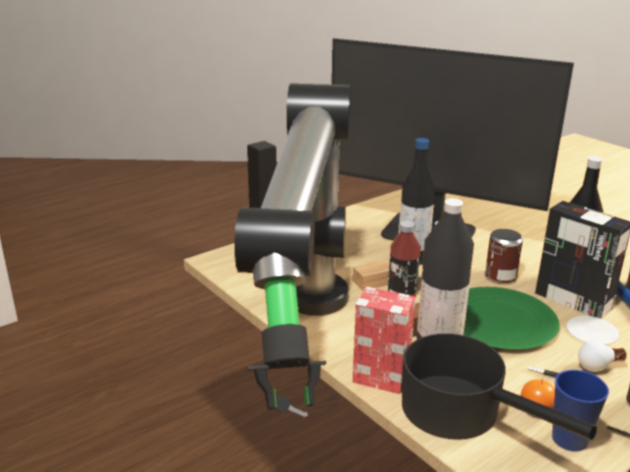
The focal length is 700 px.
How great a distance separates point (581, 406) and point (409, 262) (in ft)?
1.646

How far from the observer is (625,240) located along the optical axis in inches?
55.12

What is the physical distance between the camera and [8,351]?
8.223 feet

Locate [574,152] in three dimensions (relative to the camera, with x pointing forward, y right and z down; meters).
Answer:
(2.389, 0.894, -0.286)

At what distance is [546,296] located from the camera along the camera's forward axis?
5.019ft

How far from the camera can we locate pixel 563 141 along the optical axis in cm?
250.1

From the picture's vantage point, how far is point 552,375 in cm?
127.8

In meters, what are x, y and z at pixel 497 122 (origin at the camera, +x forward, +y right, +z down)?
(1.618, 0.426, -0.265)

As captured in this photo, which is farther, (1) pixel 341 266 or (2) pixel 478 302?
(1) pixel 341 266

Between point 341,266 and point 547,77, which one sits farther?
point 341,266

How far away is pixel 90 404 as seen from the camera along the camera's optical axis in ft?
7.396

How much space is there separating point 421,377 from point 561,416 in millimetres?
300

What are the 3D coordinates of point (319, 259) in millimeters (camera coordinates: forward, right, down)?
(1431, 9, 48)

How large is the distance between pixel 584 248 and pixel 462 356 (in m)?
0.391

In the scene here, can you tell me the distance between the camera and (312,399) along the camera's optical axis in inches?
41.31

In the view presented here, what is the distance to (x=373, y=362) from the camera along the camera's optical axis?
122.7cm

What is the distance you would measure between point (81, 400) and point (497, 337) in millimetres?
1469

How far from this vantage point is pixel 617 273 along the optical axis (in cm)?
143.5

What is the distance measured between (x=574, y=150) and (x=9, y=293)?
2.118 metres

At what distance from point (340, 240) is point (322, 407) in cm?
101.7
